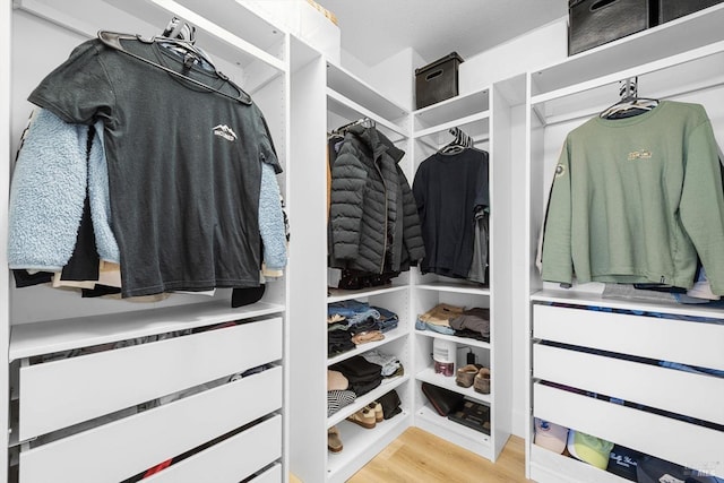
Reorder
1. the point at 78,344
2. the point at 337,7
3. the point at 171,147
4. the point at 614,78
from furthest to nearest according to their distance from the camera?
the point at 337,7
the point at 614,78
the point at 171,147
the point at 78,344

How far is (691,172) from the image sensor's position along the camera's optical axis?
1209 millimetres

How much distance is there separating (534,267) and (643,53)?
1070 mm

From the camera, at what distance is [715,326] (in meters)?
1.15

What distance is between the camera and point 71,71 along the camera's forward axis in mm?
780

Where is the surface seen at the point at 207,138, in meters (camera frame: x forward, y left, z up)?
(1.04, 0.51, 0.34)

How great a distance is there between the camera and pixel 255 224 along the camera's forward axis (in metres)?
1.14

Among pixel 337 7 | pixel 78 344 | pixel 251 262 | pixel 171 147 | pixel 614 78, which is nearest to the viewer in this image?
pixel 78 344

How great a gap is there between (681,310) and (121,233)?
1.90 meters

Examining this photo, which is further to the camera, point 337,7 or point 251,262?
point 337,7

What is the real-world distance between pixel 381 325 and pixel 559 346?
3.07 feet

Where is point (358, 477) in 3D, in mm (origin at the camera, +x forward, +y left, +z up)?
(1574, 20, -1179)

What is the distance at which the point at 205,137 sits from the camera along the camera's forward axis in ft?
3.39

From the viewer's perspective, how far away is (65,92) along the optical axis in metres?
0.75

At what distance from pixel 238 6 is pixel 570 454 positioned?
7.89ft

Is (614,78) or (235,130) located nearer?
(235,130)

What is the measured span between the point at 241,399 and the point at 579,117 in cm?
212

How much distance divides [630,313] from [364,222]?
1221mm

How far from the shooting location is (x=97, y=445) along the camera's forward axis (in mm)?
803

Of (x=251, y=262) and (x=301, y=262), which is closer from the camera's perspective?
(x=251, y=262)

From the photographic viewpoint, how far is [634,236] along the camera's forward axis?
1.36 m

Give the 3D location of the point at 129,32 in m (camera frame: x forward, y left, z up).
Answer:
(1.19, 0.88, 0.79)

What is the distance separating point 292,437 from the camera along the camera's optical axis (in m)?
1.60
